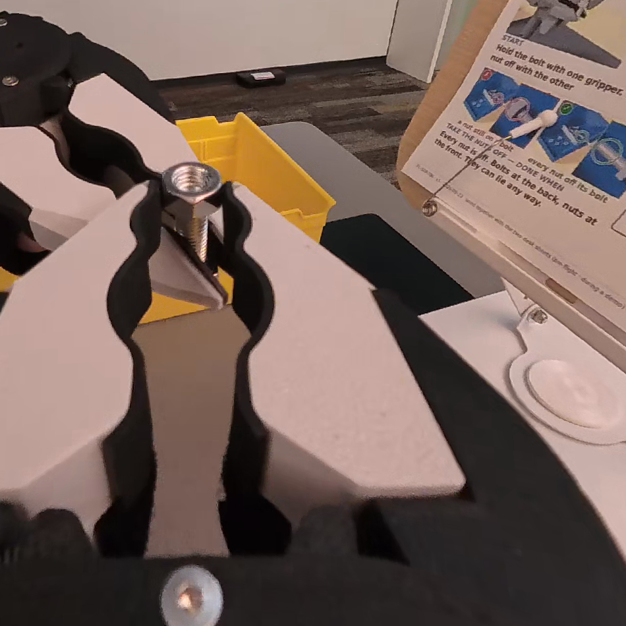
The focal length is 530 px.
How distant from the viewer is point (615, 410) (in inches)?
18.43

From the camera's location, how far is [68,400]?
71 mm

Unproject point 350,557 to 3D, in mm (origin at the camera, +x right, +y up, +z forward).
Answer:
(3, -25, 62)

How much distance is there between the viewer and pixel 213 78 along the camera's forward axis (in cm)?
301.2

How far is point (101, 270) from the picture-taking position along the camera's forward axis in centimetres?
9.3

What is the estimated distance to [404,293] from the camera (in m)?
0.551

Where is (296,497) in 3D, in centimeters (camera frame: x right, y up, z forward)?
(-0.3, -2.4, 7.6)

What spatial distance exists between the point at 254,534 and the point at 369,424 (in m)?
0.304

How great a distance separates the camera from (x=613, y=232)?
1.083 feet

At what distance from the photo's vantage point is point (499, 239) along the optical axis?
37.3 cm

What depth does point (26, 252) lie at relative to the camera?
18.2cm

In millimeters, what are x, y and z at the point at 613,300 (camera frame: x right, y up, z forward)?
(154, 11, 327)

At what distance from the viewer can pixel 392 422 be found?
0.078 metres
